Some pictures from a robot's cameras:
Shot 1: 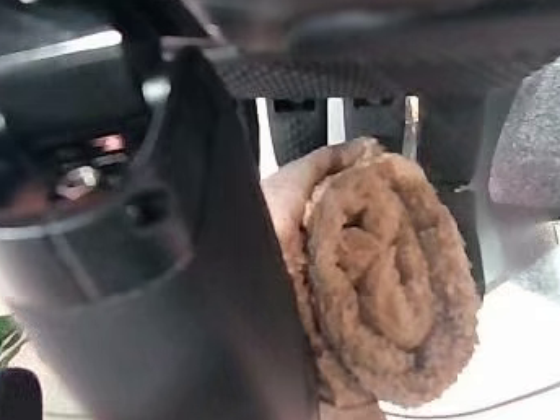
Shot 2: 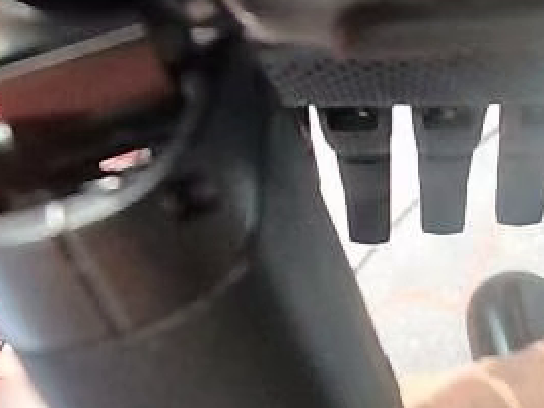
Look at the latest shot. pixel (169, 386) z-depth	2.8 inches.
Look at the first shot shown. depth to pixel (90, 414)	3.2 inches.
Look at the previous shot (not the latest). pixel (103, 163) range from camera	2.5 inches.
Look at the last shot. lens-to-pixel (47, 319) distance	2.7 inches.
